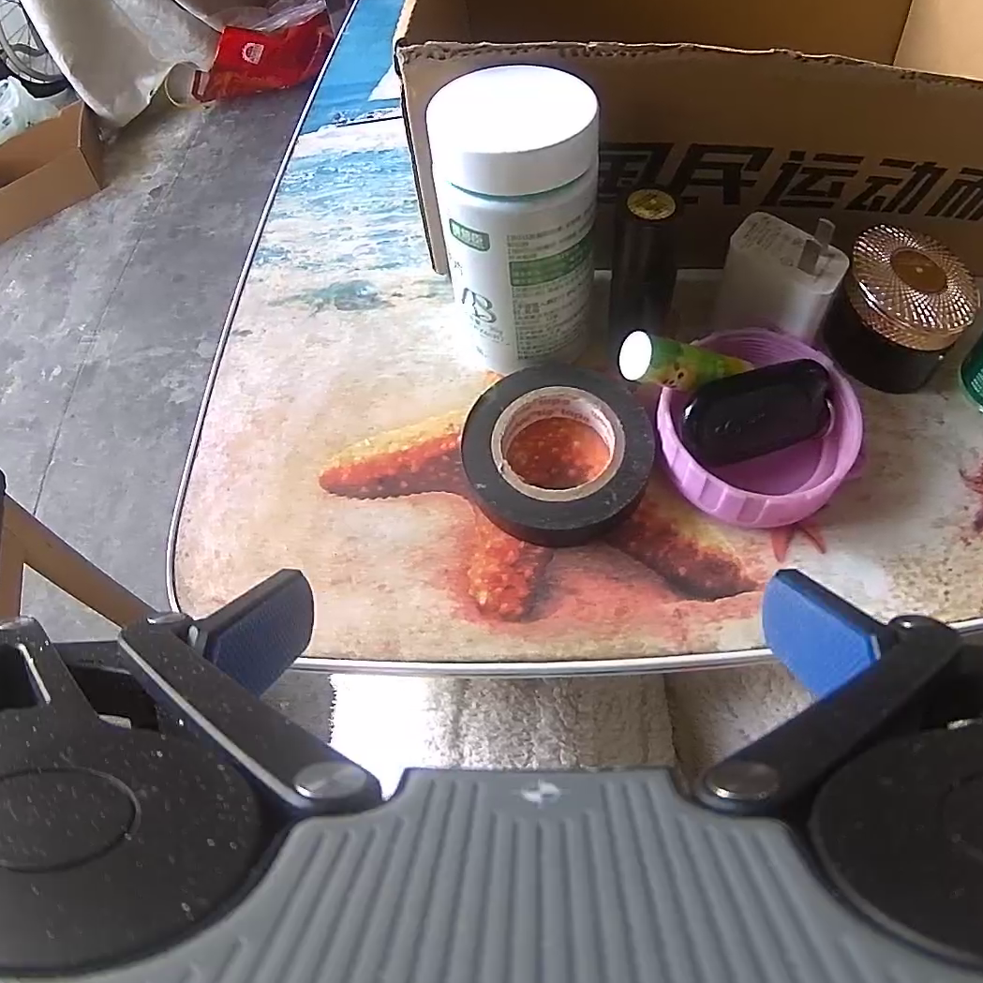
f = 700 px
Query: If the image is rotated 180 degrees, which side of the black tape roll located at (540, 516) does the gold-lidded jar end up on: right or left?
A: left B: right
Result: A
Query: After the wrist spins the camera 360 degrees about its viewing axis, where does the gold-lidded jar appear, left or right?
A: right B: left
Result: A
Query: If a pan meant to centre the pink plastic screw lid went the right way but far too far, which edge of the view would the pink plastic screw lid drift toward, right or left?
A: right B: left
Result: B
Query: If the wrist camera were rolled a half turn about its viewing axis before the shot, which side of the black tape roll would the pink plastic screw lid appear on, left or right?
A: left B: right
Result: A
